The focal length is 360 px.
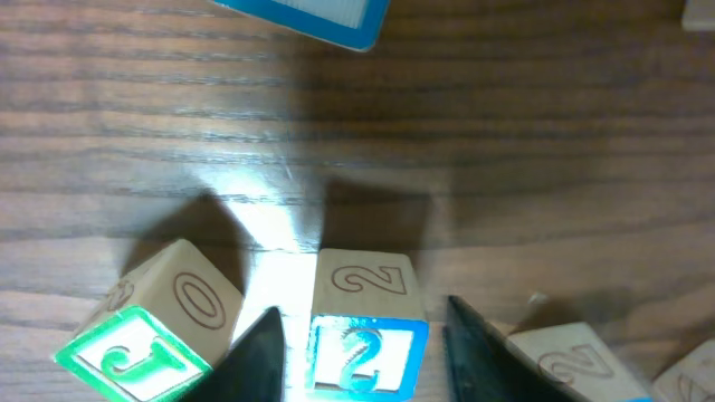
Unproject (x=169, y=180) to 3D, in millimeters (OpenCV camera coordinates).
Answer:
(-53, -5, 103)

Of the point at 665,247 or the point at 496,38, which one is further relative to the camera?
the point at 665,247

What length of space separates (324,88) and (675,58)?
9.4 centimetres

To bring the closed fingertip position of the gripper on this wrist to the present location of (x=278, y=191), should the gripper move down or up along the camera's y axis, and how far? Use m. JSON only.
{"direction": "up", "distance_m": 0.037}

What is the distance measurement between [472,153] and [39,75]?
115 millimetres

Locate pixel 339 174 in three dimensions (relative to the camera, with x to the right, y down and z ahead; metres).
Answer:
(-0.004, -0.007, 0.105)

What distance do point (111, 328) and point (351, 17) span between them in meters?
0.09

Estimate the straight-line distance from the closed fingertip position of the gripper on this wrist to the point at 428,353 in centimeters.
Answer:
5.1

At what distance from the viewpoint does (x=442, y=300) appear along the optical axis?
125 millimetres

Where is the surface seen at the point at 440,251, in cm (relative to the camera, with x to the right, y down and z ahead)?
(2.8, 1.7, 11.7)

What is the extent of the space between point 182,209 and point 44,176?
3.8cm

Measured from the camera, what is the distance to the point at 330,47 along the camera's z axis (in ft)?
0.30

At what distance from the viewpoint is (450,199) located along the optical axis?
0.11 m

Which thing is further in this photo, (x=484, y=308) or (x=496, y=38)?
(x=484, y=308)

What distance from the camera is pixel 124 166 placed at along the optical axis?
0.331 ft

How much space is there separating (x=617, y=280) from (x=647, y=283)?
1.2cm

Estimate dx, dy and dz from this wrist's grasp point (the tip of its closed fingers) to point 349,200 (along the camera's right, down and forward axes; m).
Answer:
(-0.001, -0.034, 0.014)

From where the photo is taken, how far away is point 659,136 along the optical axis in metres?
0.10

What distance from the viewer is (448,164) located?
105mm

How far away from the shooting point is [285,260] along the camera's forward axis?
11.6cm

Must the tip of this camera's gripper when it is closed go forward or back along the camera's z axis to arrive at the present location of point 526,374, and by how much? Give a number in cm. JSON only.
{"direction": "back", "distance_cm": 3.7}

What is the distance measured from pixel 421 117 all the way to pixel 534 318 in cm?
8.6

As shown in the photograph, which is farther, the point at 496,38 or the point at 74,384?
the point at 74,384

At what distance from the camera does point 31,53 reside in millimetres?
89

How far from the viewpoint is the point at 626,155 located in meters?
0.11
